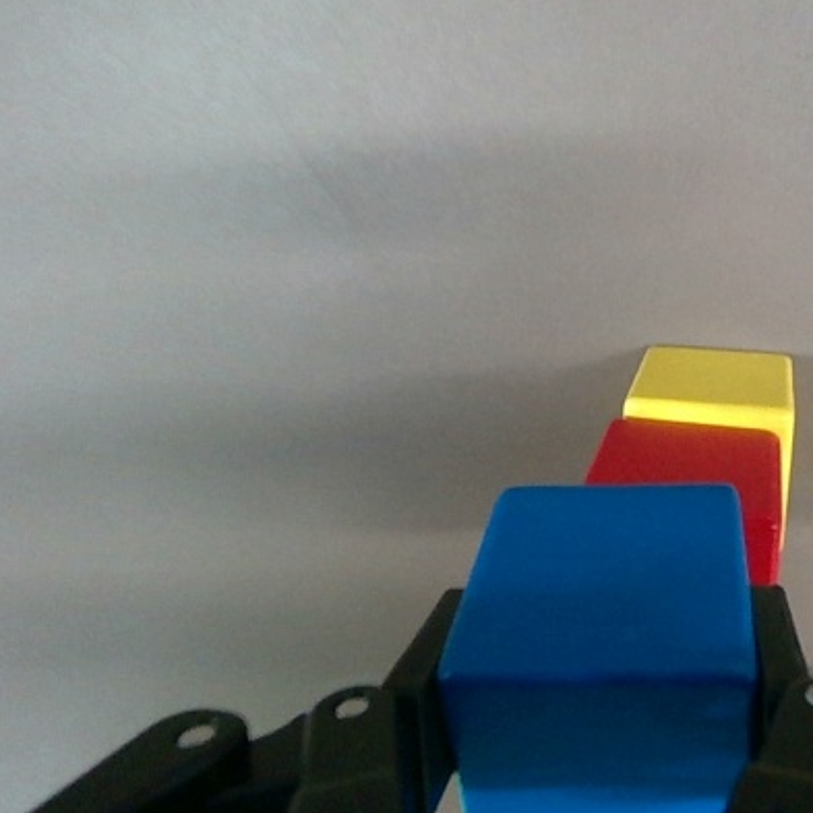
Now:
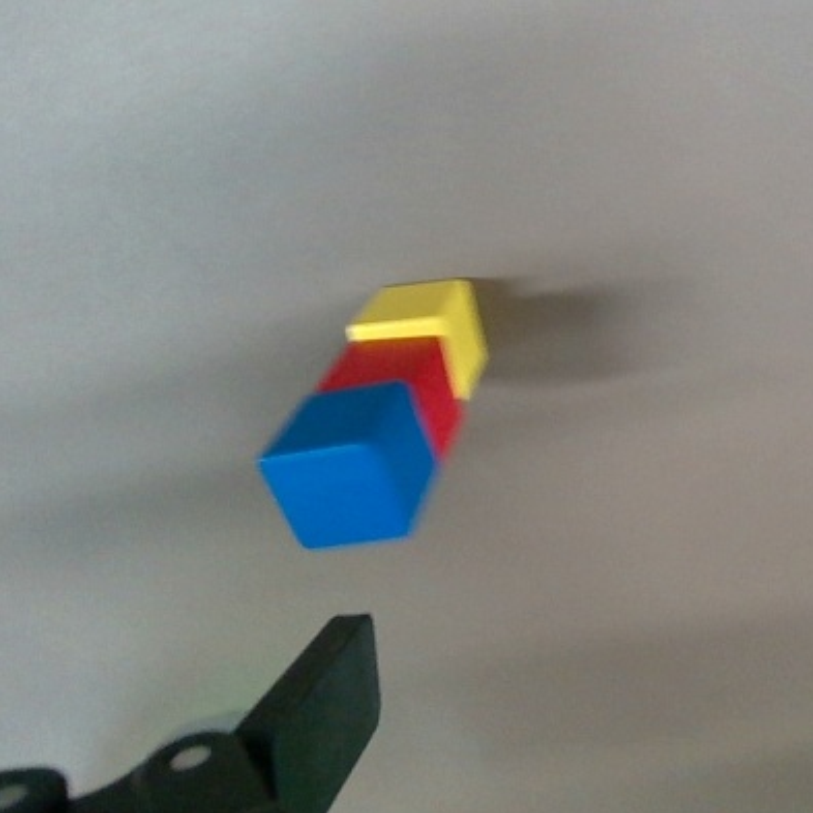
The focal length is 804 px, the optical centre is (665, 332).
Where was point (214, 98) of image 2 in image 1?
[475, 6]
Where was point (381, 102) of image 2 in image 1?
[740, 54]
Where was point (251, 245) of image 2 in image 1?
[460, 247]
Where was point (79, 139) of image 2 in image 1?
[251, 41]
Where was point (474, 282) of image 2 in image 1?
[793, 361]
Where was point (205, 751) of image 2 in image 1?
on the gripper
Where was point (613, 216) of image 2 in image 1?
out of view
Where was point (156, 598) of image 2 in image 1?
hidden
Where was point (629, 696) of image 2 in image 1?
out of view
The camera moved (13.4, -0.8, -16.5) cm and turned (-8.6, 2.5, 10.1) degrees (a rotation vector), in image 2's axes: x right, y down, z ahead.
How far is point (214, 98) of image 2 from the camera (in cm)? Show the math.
Same point in image 1: (475, 6)
Lens distortion: small
Corrected for the turn = (475, 6) rotated by (8.6, -2.5, -10.1) degrees = (351, -103)
Disparity in y = -103 - 98 = -201 px
Pixels from centre = -103 - 332 = -435 px
Depth = (focal length * move down - pixels from centre * move ahead) / disparity = (804 * (-0.8) - (-435) * (-16.5)) / (-201) = (-643.2 - 7177.5) / (-201) = -7820.7 / (-201) = 38.9 cm
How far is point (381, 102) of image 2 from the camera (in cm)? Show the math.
Same point in image 1: (740, 54)
Lens distortion: small
Corrected for the turn = (740, 54) rotated by (8.6, -2.5, -10.1) degrees = (645, -95)
Disparity in x = 645 - 381 = 264 px
Pixels from centre = 645 - 665 = -20 px
Depth = (focal length * move right - pixels from centre * move ahead) / disparity = (804 * 13.4 - (-20) * (-16.5)) / 264 = (10773.6 - 330) / 264 = 10443.6 / 264 = 39.6 cm
